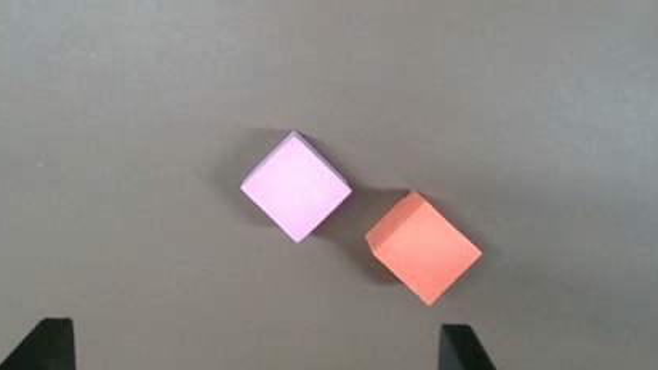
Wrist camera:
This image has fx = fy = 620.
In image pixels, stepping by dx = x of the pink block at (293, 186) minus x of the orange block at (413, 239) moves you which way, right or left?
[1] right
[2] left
2
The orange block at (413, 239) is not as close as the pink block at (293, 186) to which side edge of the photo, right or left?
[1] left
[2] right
1
